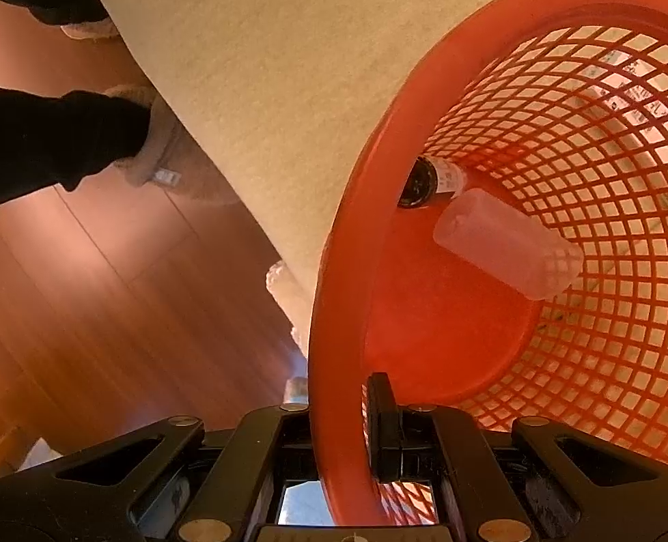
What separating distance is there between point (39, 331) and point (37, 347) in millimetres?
42

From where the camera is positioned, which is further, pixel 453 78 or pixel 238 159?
pixel 238 159

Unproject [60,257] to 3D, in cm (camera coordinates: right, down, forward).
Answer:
(-57.3, -2.9, 98.2)

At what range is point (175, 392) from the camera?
1.09 meters

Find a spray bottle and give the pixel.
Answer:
(434, 179)

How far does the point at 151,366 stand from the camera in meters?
1.07

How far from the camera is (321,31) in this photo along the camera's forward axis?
28.3 cm

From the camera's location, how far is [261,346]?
1.08 metres

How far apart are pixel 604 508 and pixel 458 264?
0.23 meters

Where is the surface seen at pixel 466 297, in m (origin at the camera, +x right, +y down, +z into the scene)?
(0.075, 0.015, 0.286)

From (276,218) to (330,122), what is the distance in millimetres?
70

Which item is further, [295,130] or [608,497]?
[295,130]

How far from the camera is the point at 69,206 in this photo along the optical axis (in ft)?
3.13

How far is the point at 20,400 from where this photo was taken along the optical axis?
1067 millimetres

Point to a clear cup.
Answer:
[505, 240]

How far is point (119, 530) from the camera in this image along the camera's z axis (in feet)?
0.19

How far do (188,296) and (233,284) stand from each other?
100 mm

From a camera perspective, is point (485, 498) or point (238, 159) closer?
point (485, 498)

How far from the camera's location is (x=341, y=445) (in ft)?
0.33
